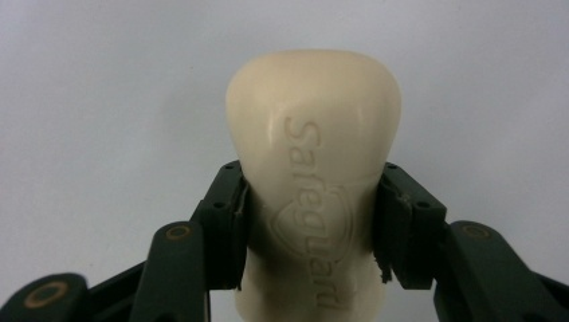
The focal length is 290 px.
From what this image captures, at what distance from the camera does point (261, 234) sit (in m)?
0.09

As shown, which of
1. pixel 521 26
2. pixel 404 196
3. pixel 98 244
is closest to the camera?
pixel 404 196

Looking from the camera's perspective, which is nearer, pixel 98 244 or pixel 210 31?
pixel 210 31

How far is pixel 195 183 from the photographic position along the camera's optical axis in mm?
151

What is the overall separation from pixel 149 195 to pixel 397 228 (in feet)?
0.42

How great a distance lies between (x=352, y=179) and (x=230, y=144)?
0.09 m

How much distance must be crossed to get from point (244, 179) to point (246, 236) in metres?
0.02

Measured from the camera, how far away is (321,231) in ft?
0.26

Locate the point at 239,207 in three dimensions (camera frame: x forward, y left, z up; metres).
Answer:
(0.078, 0.012, -0.012)

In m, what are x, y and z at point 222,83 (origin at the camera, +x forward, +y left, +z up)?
(0.142, 0.031, 0.038)

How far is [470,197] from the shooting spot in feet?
0.48

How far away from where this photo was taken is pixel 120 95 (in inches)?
5.72

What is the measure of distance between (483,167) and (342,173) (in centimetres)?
10.9

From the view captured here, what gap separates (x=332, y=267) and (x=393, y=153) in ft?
0.27

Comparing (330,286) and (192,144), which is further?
(192,144)

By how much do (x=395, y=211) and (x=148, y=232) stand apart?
0.13 m

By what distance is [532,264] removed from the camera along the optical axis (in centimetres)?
15.2

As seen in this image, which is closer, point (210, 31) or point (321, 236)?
point (321, 236)

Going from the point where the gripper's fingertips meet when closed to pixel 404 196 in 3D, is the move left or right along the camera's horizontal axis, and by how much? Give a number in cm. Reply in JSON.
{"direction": "right", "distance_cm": 2.2}

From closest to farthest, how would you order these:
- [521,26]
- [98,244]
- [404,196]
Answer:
1. [404,196]
2. [521,26]
3. [98,244]

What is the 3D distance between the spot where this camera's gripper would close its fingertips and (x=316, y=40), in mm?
64

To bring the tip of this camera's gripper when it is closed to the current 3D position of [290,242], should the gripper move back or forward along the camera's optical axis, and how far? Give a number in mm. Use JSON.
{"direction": "back", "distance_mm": 31}

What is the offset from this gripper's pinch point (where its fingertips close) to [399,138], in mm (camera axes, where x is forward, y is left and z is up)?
(32, -47, 13)

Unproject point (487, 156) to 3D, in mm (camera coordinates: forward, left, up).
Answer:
(144, -101, 2)

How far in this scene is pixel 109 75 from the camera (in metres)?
0.14

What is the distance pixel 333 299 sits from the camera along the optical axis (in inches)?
3.28

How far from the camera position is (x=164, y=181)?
5.98 inches
